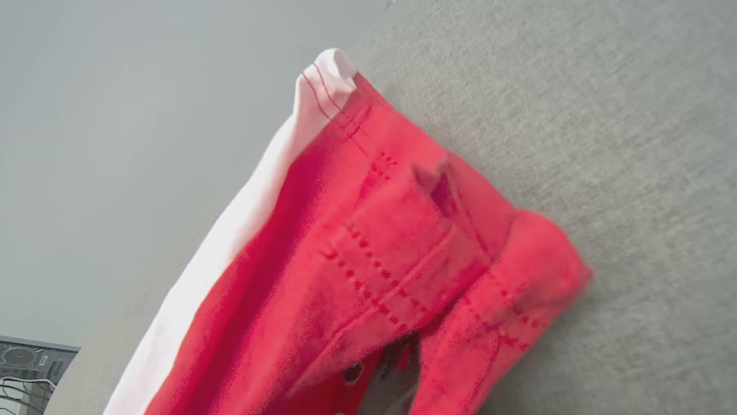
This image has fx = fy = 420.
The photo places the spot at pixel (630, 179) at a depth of 106 mm.
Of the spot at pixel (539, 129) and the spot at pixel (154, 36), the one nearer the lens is the spot at pixel (539, 129).
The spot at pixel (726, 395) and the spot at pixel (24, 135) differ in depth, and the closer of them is the spot at pixel (726, 395).
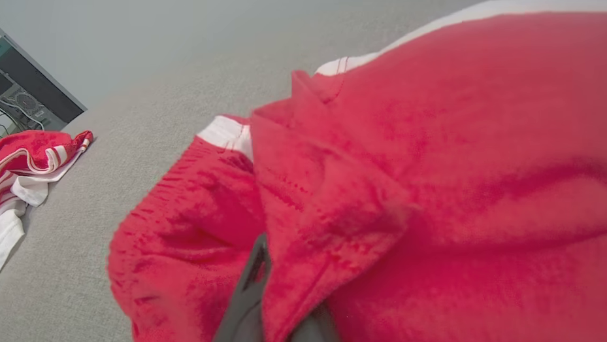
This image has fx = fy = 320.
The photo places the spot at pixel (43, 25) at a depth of 646 mm.
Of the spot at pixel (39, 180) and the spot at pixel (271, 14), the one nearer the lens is the spot at pixel (39, 180).
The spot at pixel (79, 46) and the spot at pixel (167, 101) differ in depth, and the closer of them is the spot at pixel (167, 101).
